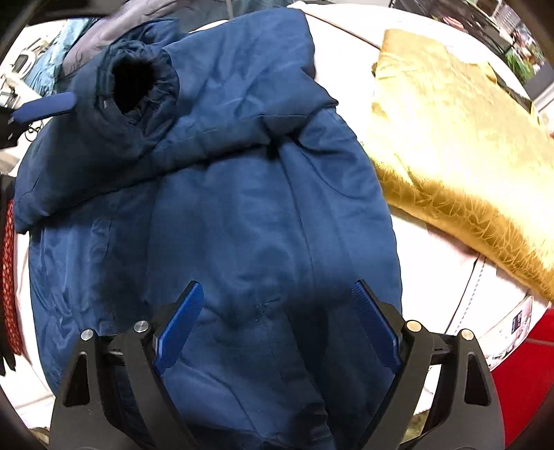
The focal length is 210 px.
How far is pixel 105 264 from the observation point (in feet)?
0.590

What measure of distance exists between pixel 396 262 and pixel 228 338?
0.486ft

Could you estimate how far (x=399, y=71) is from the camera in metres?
0.153

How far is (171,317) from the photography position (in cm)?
7.4

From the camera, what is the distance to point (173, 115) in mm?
193

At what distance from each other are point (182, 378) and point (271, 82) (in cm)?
30.8

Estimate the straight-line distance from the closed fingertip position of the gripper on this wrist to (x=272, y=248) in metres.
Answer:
0.045

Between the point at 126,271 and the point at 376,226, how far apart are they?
237 millimetres

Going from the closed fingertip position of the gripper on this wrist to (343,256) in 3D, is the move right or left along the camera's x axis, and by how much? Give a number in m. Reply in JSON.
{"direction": "right", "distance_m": 0.049}

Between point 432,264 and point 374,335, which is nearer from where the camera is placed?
point 374,335

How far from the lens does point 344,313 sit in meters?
0.147

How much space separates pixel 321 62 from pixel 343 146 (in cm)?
15.6

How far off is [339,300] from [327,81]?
239 mm

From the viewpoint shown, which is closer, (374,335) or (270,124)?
(374,335)

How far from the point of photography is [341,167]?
16.4 centimetres

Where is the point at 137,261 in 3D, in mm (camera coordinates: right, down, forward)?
(-138, 35, 182)

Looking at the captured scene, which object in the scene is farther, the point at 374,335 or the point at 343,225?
the point at 343,225

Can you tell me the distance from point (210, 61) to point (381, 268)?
0.287m

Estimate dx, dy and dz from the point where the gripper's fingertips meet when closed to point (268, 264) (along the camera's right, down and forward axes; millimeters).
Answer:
(-6, -7, 38)

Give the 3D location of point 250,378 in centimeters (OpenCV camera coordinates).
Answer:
(-2.3, 13.9, 15.8)

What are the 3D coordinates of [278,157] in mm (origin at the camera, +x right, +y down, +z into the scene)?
(3, -65, 193)

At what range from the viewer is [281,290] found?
16.2cm

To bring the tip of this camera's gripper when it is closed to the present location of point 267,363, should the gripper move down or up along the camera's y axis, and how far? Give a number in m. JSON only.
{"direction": "down", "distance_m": 0.082}

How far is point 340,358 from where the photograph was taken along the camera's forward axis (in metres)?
0.144

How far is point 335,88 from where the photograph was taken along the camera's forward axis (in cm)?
20.5
